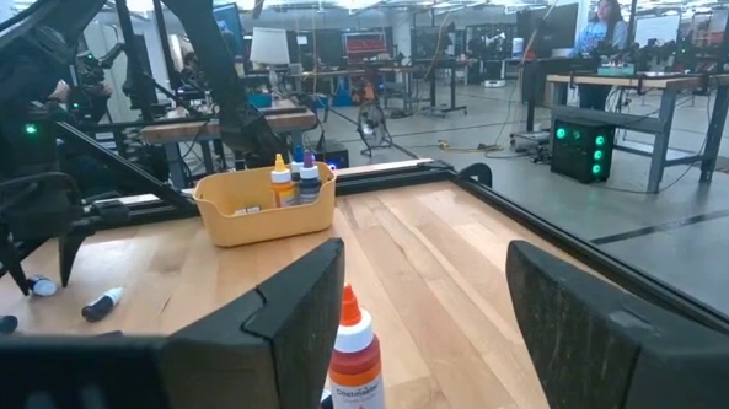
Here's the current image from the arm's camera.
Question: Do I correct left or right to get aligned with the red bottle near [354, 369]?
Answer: left

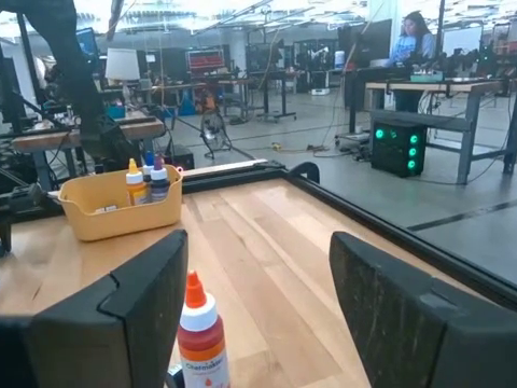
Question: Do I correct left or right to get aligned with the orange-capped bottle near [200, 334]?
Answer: left

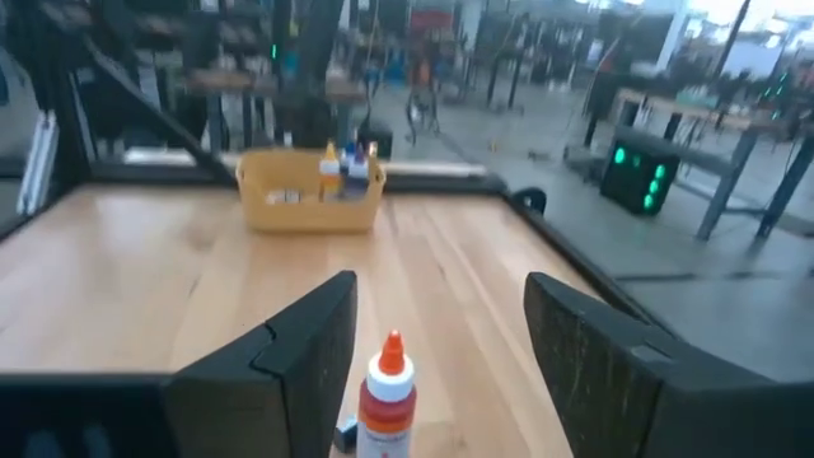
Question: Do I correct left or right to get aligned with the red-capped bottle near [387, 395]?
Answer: left

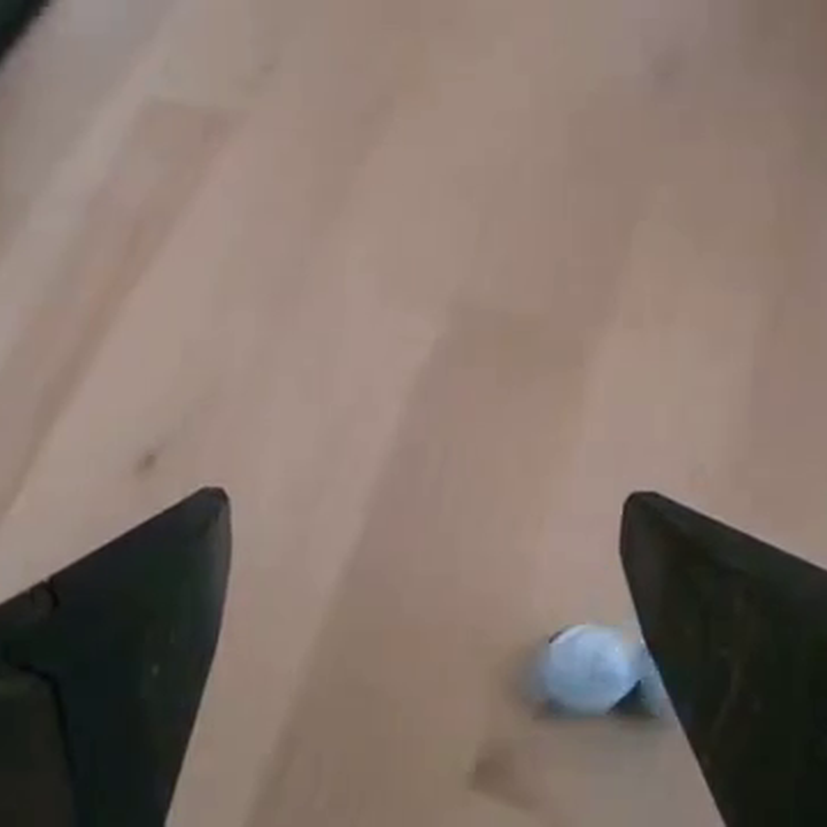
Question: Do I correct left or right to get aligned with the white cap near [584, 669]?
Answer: right

